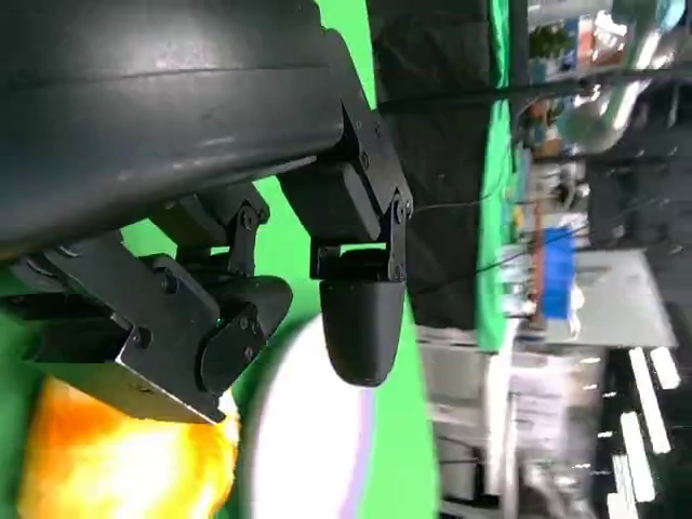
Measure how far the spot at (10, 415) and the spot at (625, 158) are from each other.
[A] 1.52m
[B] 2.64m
B
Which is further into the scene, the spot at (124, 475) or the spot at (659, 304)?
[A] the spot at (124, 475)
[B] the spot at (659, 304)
B
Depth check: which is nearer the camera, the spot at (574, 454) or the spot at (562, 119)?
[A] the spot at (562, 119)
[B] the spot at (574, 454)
A
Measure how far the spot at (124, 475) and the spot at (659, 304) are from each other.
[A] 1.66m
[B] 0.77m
A
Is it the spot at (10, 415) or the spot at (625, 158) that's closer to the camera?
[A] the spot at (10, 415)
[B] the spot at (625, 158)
A
